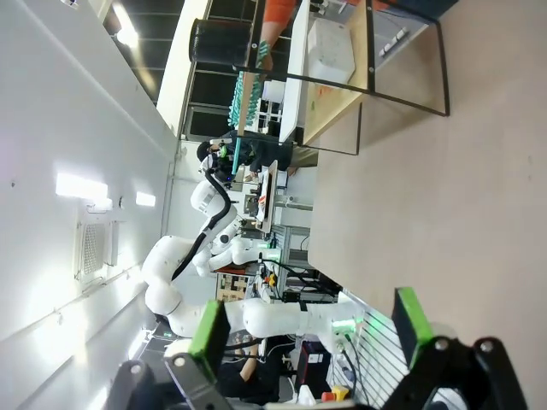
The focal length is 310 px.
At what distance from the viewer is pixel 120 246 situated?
364.9cm

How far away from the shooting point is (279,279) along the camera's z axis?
2358 millimetres

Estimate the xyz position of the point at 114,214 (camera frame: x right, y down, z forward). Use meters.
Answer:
(-1.793, 0.010, 3.367)

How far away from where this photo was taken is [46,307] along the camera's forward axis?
6.383 feet

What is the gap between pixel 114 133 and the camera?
3.12 meters

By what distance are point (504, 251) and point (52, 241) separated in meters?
2.67

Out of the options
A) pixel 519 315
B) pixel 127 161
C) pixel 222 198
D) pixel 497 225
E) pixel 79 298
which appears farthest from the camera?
pixel 127 161

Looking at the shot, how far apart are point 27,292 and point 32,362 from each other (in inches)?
21.51

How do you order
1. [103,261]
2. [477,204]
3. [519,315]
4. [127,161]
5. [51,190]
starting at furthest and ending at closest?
[127,161] > [103,261] > [51,190] > [477,204] > [519,315]

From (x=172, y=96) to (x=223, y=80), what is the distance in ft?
3.50

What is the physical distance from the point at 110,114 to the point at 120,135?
365 mm

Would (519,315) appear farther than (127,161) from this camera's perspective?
No

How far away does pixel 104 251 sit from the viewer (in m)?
3.14

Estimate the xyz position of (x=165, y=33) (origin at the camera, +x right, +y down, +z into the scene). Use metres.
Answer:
(-2.042, -3.598, 5.281)

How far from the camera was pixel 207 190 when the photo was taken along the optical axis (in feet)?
3.45

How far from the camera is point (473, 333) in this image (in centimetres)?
32.9

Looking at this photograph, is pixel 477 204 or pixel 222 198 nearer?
pixel 477 204

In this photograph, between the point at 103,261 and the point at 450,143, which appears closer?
the point at 450,143

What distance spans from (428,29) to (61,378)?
10.577 feet

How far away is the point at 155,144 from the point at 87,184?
2309 millimetres

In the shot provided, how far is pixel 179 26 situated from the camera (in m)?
5.35

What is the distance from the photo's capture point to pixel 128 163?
366.1 centimetres

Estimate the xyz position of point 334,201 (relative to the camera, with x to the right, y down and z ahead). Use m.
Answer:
(0.211, -0.041, 0.967)
